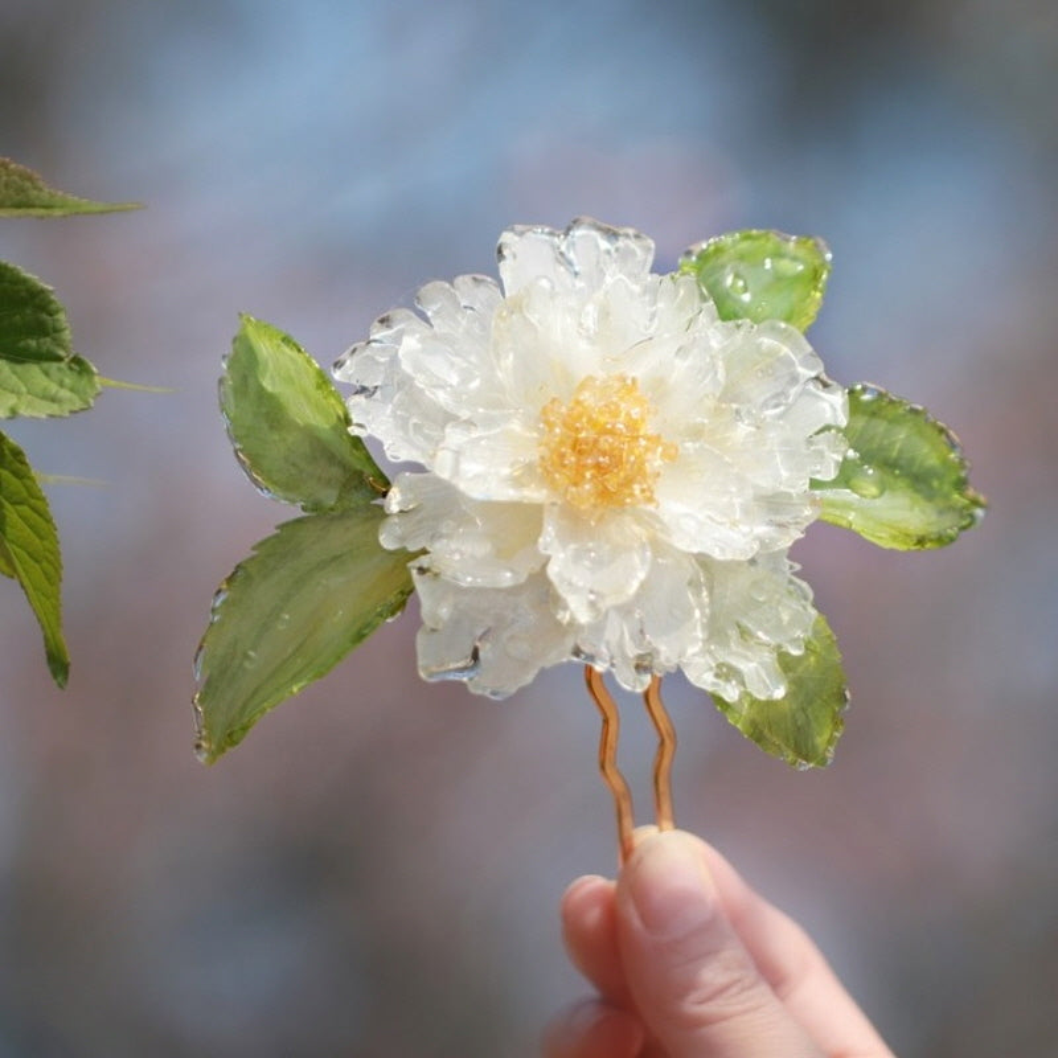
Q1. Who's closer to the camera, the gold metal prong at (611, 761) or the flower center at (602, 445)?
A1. The flower center.

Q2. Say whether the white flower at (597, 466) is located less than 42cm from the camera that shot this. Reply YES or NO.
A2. YES.

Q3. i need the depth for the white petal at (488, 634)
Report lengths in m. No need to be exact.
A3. Around 0.24m.

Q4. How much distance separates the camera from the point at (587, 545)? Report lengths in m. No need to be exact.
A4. Around 0.24m.

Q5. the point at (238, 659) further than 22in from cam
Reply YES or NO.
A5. NO.

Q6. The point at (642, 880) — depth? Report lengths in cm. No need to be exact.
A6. Around 27cm.

